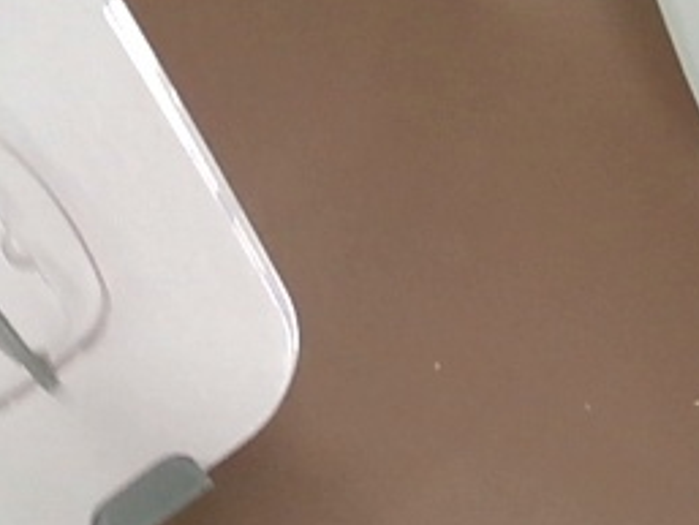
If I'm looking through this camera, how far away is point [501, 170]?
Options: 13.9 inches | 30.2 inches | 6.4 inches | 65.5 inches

30.2 inches

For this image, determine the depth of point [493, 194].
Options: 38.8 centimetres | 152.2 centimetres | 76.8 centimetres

76.8 centimetres

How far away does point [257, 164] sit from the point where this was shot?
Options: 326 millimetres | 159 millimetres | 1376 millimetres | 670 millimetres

670 millimetres

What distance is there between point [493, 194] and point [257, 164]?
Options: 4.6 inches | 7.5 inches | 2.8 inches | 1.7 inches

7.5 inches

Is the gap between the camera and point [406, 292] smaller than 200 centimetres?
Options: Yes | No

Yes

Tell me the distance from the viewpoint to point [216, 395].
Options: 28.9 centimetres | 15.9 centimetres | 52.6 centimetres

52.6 centimetres

